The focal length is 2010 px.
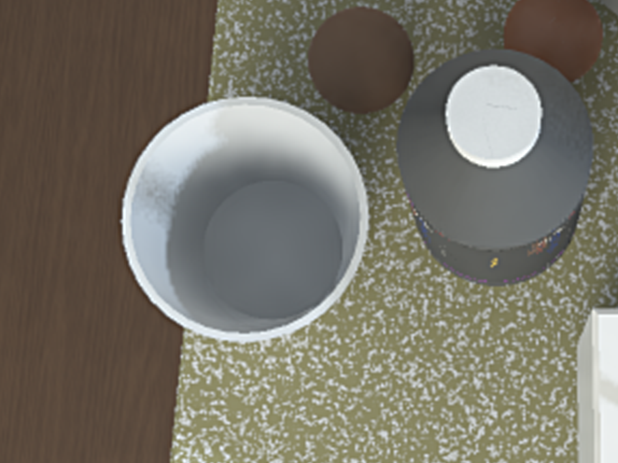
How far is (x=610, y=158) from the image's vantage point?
0.813m

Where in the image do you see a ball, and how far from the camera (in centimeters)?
[360, 61], 78.5 centimeters

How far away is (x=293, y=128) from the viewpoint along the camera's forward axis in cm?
75.0

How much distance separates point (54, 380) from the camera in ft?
5.724

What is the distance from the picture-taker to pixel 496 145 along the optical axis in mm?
629

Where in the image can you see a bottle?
(496,164)

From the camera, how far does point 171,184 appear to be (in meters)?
0.768

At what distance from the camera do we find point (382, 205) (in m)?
0.819
